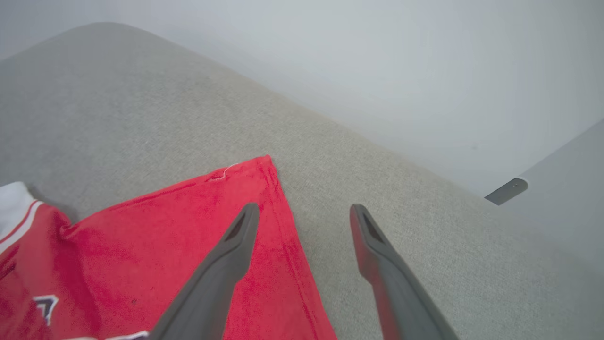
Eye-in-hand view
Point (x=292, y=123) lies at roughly 0.36 m from the camera.
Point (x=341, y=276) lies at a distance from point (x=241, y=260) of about 0.19 m.
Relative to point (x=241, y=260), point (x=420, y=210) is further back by 0.22 m.
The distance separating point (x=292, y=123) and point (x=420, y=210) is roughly 0.22 m.
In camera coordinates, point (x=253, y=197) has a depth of 0.27 m.
